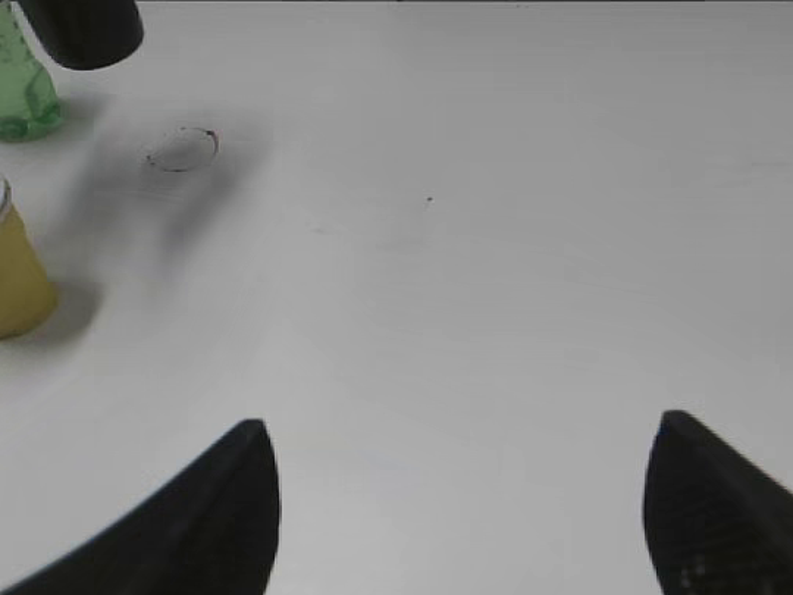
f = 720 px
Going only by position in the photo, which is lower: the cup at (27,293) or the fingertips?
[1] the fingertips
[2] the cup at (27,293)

1

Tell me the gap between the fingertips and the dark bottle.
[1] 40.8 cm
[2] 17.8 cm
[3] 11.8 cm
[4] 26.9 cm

1

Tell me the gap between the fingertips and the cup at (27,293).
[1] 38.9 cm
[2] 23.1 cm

1

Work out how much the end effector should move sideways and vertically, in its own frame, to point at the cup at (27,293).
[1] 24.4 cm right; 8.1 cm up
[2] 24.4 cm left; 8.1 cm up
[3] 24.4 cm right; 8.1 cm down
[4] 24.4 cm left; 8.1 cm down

4

